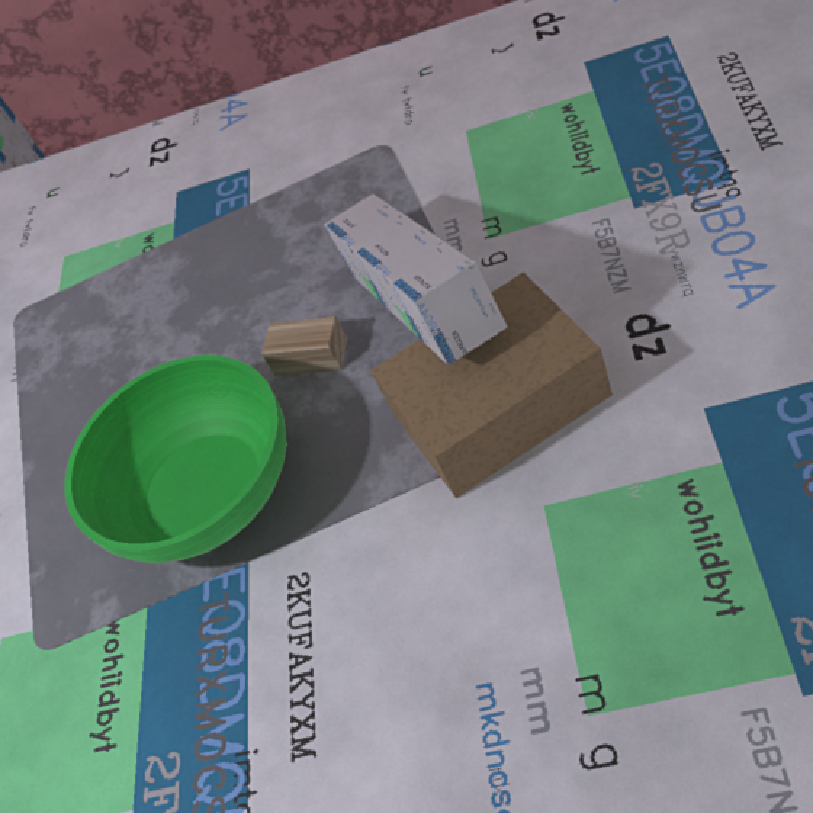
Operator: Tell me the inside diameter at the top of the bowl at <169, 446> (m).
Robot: roughly 0.131 m
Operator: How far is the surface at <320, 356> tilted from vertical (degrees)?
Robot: roughly 1°
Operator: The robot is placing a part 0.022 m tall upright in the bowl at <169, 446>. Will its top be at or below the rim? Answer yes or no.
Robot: yes
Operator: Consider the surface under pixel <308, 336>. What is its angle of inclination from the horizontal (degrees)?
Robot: roughly 0°
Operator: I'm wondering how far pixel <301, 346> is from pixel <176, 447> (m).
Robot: roughly 0.106 m
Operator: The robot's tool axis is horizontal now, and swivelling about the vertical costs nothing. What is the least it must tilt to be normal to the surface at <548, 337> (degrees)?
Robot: roughly 90°
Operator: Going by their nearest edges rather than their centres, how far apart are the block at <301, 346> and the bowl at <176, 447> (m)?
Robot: roughly 0.027 m
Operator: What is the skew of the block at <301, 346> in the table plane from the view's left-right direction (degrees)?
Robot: roughly 8°
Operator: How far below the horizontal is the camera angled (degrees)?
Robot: roughly 49°
